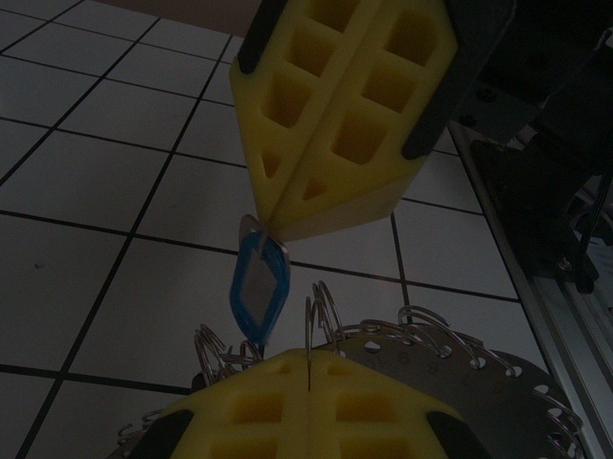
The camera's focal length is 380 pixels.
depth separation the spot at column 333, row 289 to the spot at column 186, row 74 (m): 0.16
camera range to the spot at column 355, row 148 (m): 0.09
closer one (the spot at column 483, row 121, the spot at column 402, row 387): spot at column 402, row 387
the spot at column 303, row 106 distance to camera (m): 0.09
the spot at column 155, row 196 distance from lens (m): 0.29
